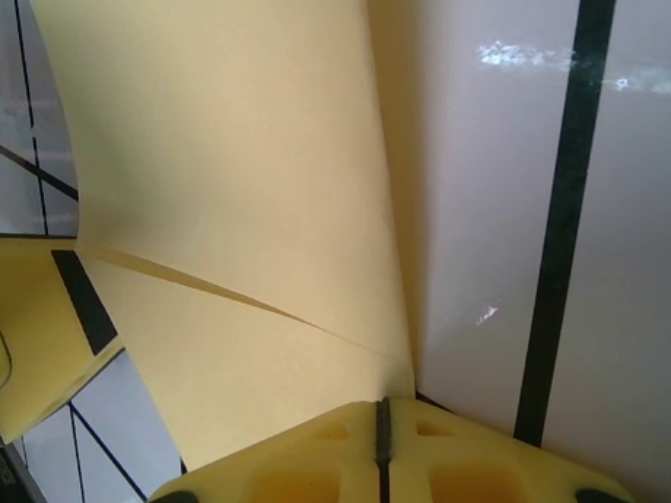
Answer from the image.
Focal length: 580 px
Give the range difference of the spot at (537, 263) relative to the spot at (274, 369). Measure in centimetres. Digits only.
-4.6
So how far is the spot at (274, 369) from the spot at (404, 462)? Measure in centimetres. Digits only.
4.9
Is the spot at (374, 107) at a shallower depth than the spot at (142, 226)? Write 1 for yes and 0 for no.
1
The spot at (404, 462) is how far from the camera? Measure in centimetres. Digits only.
7.0
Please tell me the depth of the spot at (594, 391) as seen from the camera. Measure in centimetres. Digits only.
6.8
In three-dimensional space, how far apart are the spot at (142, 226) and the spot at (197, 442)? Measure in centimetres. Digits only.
5.7
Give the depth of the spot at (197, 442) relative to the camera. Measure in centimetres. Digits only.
15.2
